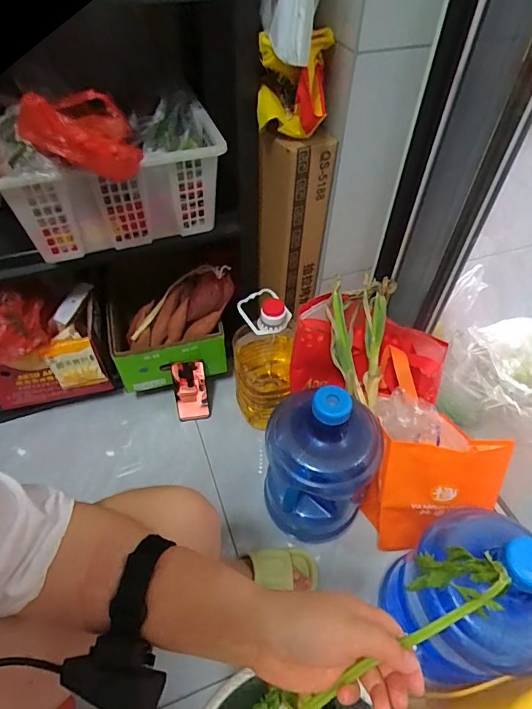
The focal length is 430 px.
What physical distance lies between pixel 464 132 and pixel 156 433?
914 mm

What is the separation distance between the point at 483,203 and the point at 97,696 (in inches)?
32.00

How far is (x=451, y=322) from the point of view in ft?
4.026

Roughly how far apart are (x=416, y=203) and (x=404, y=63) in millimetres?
255

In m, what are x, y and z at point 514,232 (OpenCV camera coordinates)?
(0.924, -0.454, 1.590)

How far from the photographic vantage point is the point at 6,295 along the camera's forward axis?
0.801 m

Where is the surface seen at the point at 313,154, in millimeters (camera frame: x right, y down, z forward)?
(79, -330, 704)

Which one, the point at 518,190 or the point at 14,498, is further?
the point at 518,190

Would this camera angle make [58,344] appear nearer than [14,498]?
No

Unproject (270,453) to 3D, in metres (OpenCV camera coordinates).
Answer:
(0.007, 0.179, 0.777)

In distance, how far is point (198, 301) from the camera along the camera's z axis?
0.945 meters

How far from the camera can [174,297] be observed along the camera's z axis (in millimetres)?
994

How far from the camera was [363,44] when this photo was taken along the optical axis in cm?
60.8

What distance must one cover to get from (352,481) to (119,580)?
42.9 cm

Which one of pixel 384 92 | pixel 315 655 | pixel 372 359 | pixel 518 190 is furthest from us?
pixel 518 190

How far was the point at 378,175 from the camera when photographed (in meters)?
0.777

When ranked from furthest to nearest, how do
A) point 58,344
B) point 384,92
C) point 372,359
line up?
point 58,344, point 372,359, point 384,92

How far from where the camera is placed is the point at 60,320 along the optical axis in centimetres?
91.9

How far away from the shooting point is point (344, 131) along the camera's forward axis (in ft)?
2.294

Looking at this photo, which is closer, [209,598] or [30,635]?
[209,598]

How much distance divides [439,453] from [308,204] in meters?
0.485

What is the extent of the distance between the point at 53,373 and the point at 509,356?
3.626 ft

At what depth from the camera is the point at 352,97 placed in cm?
66.7
